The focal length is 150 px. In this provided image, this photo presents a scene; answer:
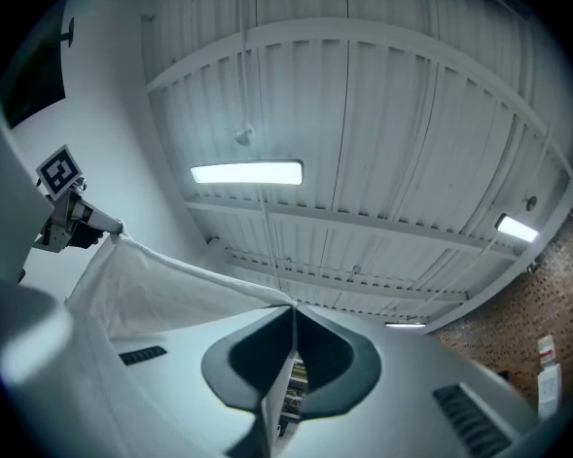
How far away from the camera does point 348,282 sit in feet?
7.916

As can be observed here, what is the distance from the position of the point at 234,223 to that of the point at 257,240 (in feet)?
1.513

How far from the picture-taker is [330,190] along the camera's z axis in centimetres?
146.4

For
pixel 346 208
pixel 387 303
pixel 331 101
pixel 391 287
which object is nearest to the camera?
pixel 331 101

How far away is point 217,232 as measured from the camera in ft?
8.537

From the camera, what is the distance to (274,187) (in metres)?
1.635

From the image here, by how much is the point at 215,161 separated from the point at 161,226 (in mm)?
1140

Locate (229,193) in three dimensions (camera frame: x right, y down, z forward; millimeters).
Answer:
(-779, -477, 1893)

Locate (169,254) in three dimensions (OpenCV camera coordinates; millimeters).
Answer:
(-1727, 359, 1823)

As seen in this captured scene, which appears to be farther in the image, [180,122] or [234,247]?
[234,247]

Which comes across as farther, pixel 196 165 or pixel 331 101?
pixel 196 165

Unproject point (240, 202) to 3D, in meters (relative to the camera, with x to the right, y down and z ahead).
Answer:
(-0.589, -0.339, 1.829)

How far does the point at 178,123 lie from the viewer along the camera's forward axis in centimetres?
137.0

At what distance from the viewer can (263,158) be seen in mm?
1441

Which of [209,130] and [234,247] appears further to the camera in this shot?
[234,247]

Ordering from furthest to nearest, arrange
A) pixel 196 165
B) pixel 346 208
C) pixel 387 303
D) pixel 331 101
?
pixel 387 303 → pixel 346 208 → pixel 196 165 → pixel 331 101

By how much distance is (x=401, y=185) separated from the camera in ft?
3.815

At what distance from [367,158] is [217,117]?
155.1cm

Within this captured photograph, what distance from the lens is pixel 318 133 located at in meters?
1.144

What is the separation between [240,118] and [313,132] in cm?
73.0

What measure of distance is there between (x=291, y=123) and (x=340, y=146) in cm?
47.9

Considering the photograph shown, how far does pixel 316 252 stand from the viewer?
2.148m

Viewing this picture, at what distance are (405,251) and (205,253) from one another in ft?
10.462
